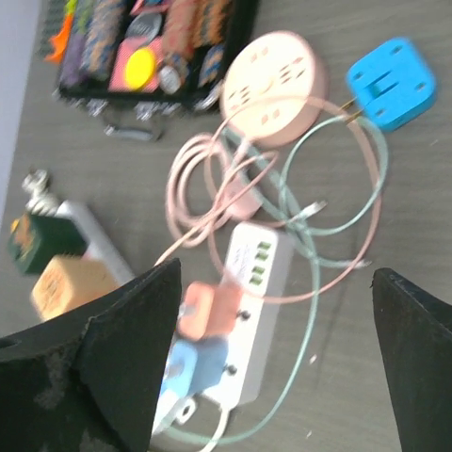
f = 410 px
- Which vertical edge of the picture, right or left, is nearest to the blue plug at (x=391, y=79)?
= right
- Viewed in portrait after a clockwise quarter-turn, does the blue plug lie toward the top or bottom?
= bottom
